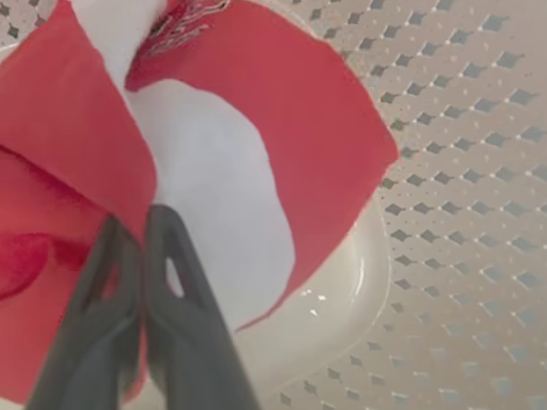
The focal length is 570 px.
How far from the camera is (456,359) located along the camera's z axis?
0.874 feet

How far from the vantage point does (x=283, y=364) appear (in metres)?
0.294

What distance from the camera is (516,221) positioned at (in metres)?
0.249

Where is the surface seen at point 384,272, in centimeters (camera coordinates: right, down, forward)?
(5.4, 3.4, 31.0)

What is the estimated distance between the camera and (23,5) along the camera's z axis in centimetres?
20.4

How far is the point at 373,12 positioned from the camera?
26.3 centimetres

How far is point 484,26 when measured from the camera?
0.230 meters

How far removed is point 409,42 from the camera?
262 millimetres

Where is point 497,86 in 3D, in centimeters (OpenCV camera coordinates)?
(8.3, -4.5, 23.8)

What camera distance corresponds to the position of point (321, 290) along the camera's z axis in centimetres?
30.0

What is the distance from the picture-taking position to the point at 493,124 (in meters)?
0.246

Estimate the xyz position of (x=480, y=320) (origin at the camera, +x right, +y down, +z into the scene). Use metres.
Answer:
(0.085, 0.049, 0.267)
